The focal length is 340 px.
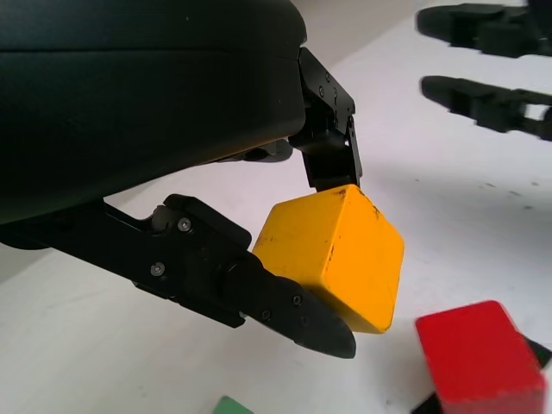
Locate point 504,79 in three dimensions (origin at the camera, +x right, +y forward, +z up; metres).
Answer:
(0.270, 0.393, 0.146)

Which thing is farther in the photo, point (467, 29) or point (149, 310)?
point (149, 310)

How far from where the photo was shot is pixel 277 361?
26.0 centimetres

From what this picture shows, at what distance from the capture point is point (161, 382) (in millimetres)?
291

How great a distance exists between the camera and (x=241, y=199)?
0.410m

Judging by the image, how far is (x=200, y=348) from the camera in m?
0.297

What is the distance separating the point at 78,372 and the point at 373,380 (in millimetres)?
298

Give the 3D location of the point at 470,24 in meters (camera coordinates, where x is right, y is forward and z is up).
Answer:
(0.106, 0.181, 0.097)

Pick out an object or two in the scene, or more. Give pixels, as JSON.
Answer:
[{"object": "yellow block", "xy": [335, 255]}, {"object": "red block", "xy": [479, 357]}]

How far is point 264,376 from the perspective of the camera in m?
0.257

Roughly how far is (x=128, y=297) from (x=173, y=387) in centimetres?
13.9

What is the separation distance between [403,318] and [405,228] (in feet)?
0.283

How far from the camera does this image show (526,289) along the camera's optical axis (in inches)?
9.11

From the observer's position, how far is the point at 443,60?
47.1cm

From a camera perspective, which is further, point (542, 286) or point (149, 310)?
point (149, 310)

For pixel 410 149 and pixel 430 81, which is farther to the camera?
pixel 410 149

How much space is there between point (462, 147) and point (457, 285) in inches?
6.47

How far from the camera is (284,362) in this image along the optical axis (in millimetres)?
258
